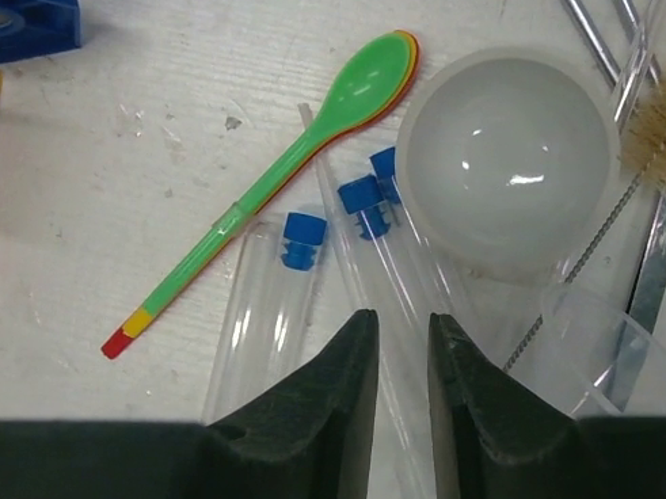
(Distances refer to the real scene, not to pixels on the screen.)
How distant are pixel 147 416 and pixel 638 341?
169mm

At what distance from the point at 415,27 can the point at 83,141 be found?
0.377 ft

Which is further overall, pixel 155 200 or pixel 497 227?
pixel 155 200

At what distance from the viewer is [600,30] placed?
7.02 inches

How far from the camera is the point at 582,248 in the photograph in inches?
7.24

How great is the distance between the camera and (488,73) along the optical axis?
16.5cm

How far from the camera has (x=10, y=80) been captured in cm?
20.6

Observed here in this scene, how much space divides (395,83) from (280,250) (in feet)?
0.216

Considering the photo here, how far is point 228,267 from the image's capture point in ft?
0.667

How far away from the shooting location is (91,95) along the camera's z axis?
0.203 meters

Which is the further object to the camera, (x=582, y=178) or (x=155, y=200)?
(x=155, y=200)

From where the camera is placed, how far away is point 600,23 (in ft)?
0.584

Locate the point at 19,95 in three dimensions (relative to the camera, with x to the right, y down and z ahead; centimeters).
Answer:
(-10.1, -5.0, 20.6)

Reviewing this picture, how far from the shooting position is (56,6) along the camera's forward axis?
174 mm

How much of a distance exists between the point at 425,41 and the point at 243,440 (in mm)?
152

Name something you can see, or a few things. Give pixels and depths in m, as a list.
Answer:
- blue-capped test tube [372, 244]: 0.195 m

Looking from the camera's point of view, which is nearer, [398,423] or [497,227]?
[497,227]

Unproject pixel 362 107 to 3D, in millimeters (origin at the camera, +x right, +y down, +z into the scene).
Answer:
(10, -44, 185)
